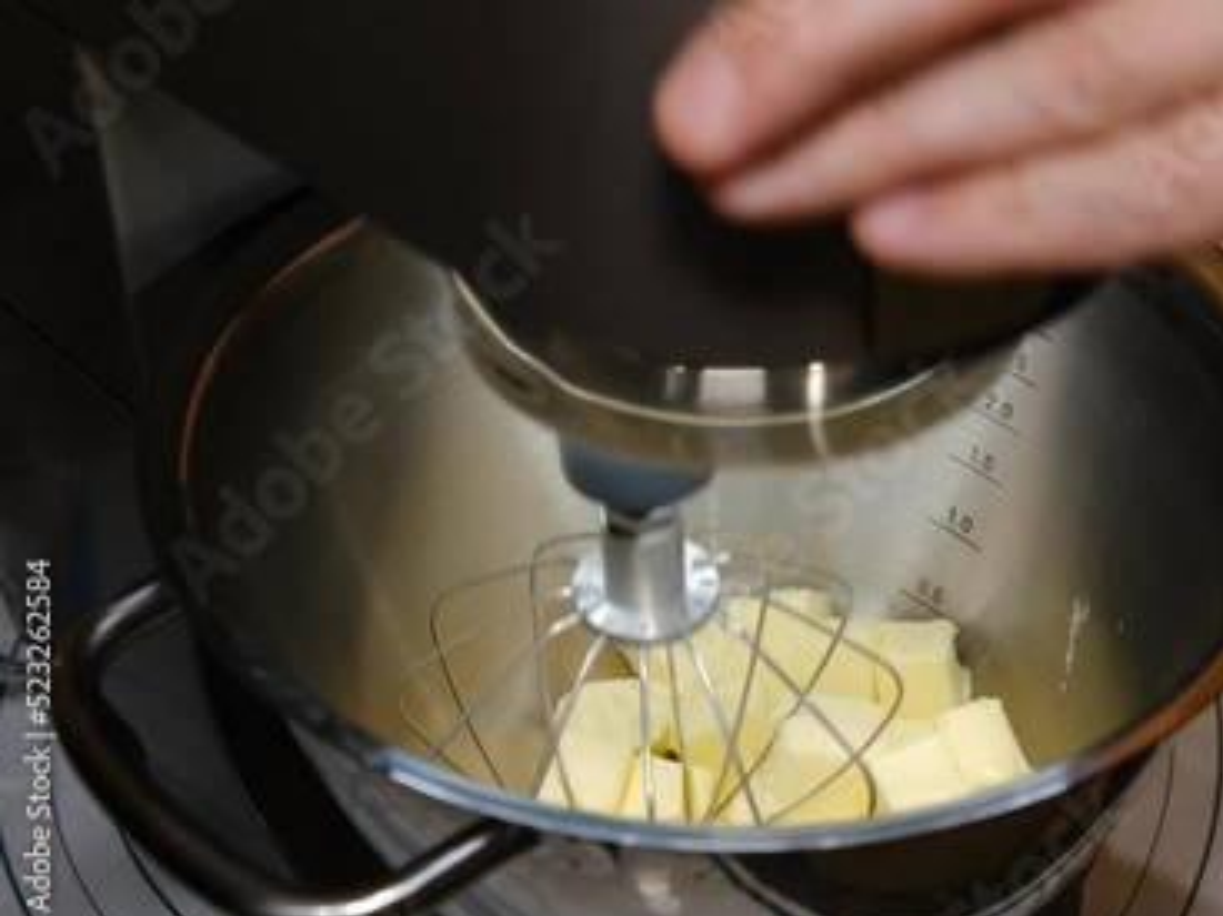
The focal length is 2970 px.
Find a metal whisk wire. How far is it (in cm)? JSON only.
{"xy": [541, 694], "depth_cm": 63.2}
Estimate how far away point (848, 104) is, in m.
0.42
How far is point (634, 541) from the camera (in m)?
0.55
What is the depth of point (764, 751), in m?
0.62
